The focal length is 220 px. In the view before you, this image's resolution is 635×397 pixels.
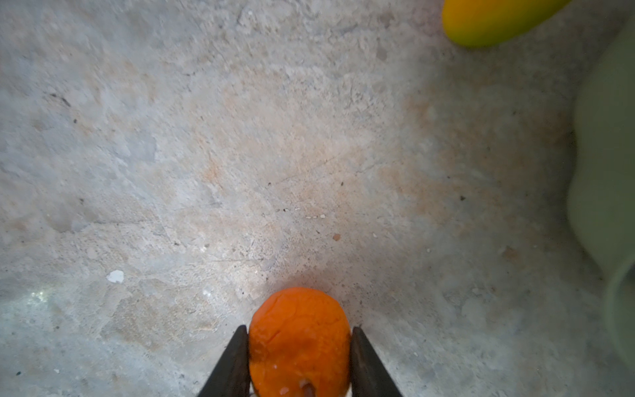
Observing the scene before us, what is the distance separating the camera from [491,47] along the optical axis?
0.328ft

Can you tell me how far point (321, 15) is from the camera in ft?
0.328

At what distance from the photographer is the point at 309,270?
0.116m

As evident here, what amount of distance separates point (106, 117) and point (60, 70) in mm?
28

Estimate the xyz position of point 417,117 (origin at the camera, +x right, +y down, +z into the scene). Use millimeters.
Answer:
(50, -39, 105)

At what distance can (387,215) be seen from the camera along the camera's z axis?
111mm

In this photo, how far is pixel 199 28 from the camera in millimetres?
102

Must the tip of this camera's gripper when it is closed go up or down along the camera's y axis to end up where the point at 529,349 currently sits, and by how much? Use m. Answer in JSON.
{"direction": "down", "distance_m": 0.021}

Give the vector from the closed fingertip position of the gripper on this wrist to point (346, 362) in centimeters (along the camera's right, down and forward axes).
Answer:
(1.3, 0.4, -1.2)

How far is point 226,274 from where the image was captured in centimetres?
11.7

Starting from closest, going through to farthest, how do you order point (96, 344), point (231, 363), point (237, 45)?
point (231, 363)
point (237, 45)
point (96, 344)

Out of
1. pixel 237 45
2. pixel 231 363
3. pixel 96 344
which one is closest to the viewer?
pixel 231 363

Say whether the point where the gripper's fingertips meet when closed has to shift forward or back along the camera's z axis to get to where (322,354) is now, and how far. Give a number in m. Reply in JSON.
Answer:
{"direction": "back", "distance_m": 0.017}

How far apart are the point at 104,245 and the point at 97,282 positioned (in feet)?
0.067

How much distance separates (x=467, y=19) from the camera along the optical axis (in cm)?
8.4

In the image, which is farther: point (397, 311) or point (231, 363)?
point (397, 311)

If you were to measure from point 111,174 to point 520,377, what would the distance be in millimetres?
238

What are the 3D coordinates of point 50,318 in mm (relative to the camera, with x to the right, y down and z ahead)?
(-144, 58, 122)

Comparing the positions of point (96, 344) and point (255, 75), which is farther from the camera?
point (96, 344)

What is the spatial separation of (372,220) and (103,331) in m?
0.158

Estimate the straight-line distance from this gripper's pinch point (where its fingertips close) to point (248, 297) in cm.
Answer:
4.1

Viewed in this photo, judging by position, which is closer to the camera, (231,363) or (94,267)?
(231,363)

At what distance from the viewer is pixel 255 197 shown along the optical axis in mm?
111

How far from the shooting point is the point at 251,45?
0.102 m

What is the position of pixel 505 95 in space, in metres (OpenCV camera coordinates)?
(0.090, -0.047, 0.102)

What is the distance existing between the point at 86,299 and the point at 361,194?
157mm

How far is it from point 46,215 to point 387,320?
18.5 cm
